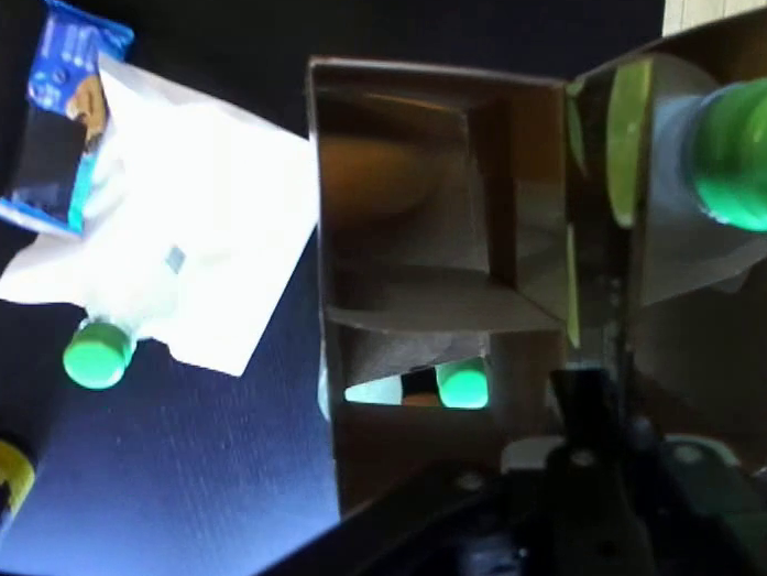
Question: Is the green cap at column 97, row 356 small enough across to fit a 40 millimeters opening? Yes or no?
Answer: Yes.

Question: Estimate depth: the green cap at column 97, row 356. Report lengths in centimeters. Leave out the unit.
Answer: 35.3

